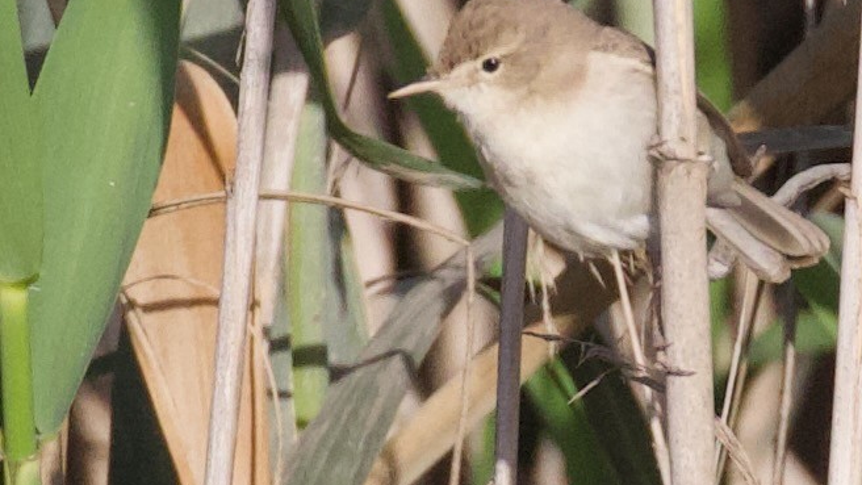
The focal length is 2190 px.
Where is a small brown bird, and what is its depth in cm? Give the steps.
Position in the image: (593, 134)
Edges: (447, 40), (806, 264)
Span in the image = sqrt((806 - 447)^2 + (264 - 40)^2) = 423 px
True span: about 10.3 cm
Distance = focal length * true span / span in the image = 2190 * 10.3 / 423 = 53.3 cm
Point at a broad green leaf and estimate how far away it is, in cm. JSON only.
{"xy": [306, 8], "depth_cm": 48.5}
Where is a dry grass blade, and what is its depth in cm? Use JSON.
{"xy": [481, 388], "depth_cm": 61.4}
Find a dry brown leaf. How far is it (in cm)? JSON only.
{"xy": [840, 38], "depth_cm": 60.9}
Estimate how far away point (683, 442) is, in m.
0.453
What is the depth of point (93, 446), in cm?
64.9
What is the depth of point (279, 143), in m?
0.560
